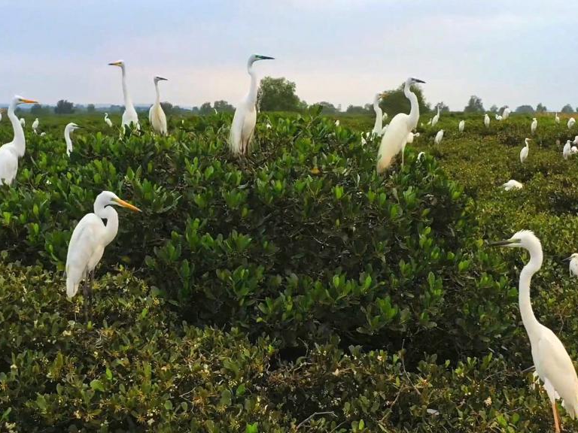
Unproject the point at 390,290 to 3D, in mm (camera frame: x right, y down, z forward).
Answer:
(776, 570, 4080)

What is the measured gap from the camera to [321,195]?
4.31m

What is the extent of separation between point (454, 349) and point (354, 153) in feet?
7.66

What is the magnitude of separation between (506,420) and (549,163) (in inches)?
511

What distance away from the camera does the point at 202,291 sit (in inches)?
157

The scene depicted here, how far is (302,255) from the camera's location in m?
4.28

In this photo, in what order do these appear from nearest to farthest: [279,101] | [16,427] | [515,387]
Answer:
[16,427] → [515,387] → [279,101]

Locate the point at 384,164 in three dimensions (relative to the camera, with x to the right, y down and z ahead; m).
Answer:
(0.95, -0.52, 5.30)

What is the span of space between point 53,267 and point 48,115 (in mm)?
55150

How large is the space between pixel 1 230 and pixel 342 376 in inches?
116

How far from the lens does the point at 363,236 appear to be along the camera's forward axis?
4353 millimetres

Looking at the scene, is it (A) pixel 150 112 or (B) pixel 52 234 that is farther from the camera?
(A) pixel 150 112

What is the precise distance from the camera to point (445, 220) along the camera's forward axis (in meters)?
5.02

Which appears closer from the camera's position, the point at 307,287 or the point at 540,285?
the point at 307,287

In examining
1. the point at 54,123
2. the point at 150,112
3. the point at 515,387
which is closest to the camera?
the point at 515,387

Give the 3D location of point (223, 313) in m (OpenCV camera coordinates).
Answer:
(-0.50, 0.73, 3.96)

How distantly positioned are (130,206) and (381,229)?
6.52 ft

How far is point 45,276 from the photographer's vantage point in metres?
3.64

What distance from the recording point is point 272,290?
3981 mm

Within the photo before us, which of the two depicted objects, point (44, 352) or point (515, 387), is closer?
point (44, 352)

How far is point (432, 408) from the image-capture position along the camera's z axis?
10.6ft

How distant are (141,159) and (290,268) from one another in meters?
1.83

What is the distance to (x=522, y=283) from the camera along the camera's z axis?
3415mm
